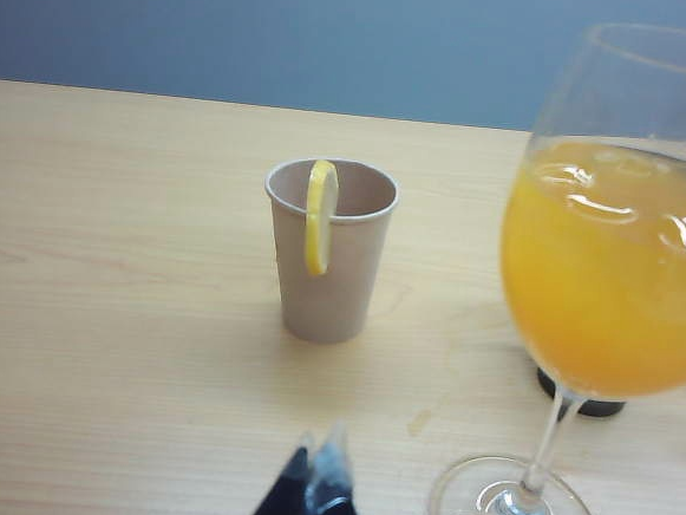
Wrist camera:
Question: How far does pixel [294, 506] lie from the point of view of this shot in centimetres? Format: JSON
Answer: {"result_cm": 8.1}

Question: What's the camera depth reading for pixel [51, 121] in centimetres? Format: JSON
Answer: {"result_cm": 58.6}

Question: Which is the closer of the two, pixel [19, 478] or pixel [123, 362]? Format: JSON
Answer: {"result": "pixel [19, 478]"}

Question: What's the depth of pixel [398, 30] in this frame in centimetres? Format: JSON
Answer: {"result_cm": 62.1}

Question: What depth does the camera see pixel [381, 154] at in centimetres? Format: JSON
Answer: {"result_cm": 58.2}

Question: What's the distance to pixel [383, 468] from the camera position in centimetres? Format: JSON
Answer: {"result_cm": 25.3}

